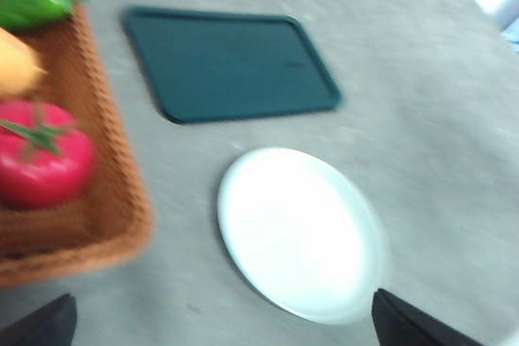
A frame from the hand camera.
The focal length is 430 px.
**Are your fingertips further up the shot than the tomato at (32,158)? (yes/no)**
no

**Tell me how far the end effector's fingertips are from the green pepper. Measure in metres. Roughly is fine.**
0.35 m

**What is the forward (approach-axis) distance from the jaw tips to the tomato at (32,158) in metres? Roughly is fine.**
0.17 m

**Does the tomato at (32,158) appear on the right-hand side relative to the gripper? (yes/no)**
no

